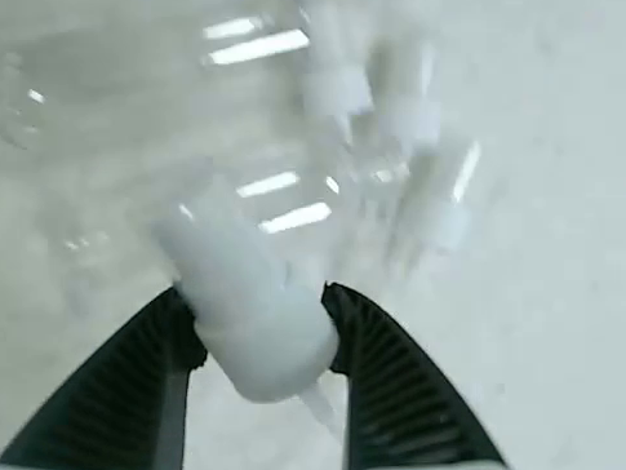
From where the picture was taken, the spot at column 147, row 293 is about 0.22m away.
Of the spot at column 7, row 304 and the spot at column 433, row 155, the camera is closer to the spot at column 7, row 304.
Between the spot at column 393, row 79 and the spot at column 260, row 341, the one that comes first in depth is the spot at column 260, row 341.
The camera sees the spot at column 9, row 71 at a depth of 0.20m.
